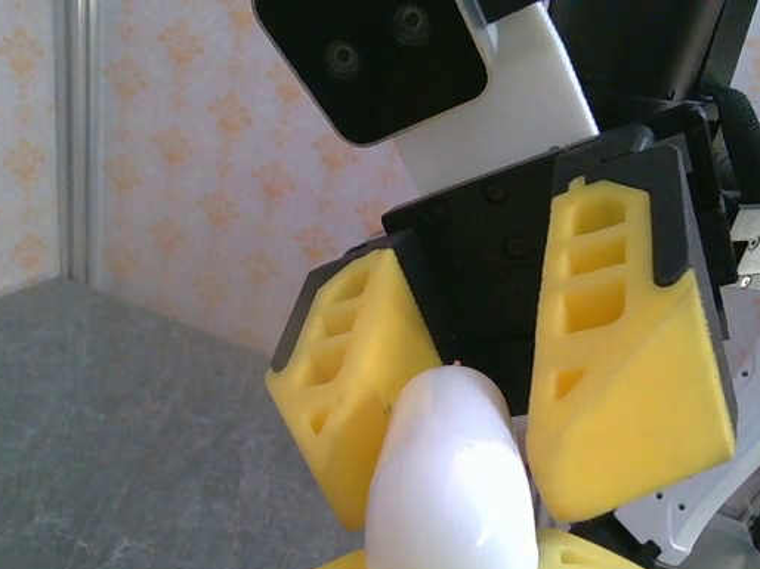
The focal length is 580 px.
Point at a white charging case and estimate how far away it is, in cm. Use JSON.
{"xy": [454, 501], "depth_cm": 6.5}
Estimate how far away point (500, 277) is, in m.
0.16
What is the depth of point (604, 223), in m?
0.11
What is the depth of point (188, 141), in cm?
74.3
